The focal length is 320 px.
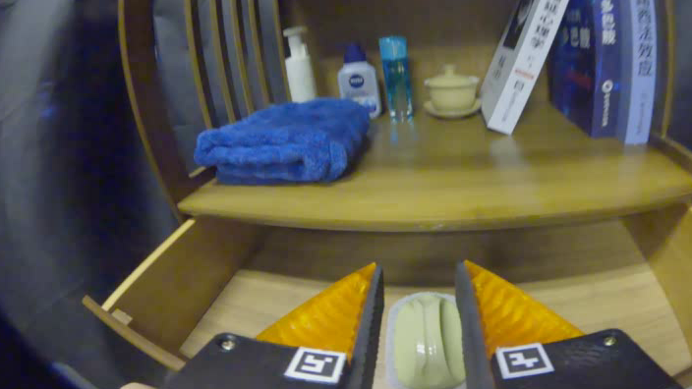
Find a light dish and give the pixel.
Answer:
[426,347]

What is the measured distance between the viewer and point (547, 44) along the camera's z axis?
0.269 metres

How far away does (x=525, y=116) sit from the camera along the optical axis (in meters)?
0.392

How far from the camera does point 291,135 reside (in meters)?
0.306

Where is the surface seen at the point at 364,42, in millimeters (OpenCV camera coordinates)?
(20, -297, 498)

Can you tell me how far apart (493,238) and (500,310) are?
0.919ft

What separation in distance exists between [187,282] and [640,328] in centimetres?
44.8

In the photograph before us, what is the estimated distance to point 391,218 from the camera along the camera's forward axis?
24.7 cm

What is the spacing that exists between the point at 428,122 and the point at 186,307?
0.425m

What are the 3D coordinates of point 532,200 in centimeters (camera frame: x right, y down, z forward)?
(14.4, 1.0, 22.2)

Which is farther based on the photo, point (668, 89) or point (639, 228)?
point (639, 228)

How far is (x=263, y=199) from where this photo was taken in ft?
1.029

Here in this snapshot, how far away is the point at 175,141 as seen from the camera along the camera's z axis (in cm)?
32.5

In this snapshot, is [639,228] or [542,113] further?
[542,113]

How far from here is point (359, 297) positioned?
121 mm

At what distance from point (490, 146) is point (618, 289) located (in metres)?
0.232

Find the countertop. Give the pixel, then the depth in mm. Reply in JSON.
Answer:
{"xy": [473, 177], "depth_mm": 276}

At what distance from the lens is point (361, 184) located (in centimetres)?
30.8

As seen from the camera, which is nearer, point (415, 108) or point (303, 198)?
point (303, 198)
